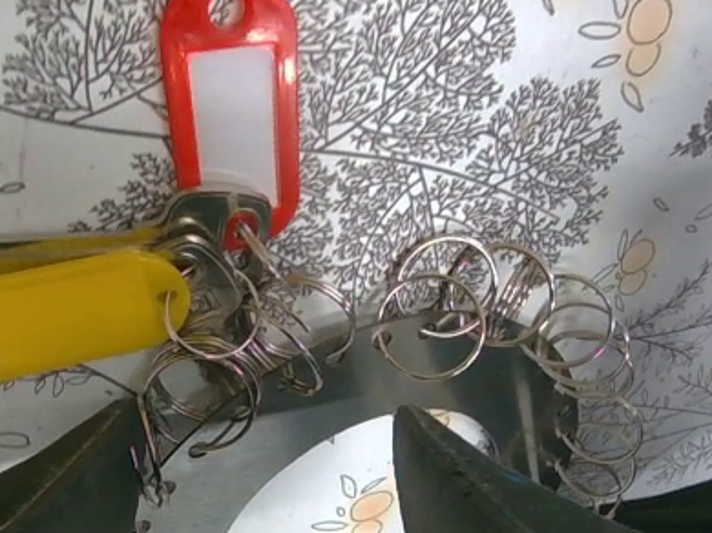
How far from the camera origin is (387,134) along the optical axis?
0.459 feet

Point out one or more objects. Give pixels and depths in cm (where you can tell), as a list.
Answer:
- yellow-tagged key [48,318]: 11.8 cm
- red-tagged key [232,97]: 12.3 cm
- keyring [333,380]

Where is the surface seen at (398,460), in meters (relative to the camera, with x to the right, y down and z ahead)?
(0.008, 0.038, 0.139)

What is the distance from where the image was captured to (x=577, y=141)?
0.162 m

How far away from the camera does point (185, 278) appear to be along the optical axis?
0.427 ft

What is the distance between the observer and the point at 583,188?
0.170 metres

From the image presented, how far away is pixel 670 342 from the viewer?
0.215 metres

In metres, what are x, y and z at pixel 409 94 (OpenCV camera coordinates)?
(0.010, -0.032, 0.138)

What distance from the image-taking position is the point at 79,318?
120 mm

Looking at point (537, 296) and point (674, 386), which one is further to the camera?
point (674, 386)

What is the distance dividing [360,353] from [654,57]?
8.7 cm

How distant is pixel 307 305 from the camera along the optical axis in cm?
15.0

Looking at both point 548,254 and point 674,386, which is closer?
point 548,254

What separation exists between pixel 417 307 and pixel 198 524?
7.2cm

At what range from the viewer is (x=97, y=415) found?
126 mm

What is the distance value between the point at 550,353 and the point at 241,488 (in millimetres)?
87

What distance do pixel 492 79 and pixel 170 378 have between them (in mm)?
86

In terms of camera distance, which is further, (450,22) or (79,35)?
(450,22)
